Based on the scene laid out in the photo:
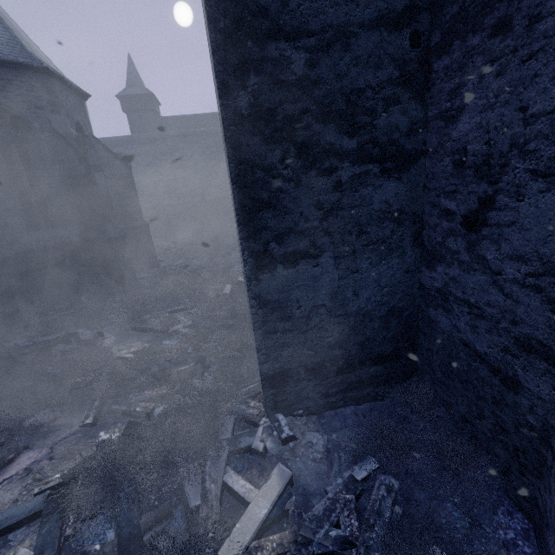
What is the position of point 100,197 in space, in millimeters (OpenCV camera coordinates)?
(-5976, -2703, 9352)

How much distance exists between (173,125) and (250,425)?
40.8 m

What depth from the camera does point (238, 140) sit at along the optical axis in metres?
3.07

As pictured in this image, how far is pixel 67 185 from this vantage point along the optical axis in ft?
30.6

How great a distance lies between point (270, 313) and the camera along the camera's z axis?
371cm

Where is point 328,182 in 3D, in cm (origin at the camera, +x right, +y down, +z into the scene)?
(61, -115, 336)

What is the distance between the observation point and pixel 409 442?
3396 millimetres

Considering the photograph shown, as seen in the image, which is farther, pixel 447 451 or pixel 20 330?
pixel 20 330

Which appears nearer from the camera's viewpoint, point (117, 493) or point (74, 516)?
point (74, 516)

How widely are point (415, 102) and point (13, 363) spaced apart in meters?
8.75

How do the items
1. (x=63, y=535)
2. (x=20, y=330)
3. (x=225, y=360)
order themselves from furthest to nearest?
(x=20, y=330), (x=225, y=360), (x=63, y=535)

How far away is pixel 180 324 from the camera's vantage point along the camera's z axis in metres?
7.45

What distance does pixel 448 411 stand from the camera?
377 centimetres

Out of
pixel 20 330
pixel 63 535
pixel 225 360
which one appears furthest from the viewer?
pixel 20 330

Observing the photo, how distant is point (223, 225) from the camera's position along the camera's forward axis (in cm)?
2300

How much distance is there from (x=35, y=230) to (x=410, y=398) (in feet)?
38.4

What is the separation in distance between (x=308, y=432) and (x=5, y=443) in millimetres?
4752

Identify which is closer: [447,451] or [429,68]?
[429,68]

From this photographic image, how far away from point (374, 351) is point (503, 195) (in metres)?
2.54

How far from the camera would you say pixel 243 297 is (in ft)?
26.3

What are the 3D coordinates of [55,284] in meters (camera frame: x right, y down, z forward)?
(-7.39, 0.25, 9.26)

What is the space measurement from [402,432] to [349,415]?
0.83 m

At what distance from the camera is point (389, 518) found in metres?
2.65
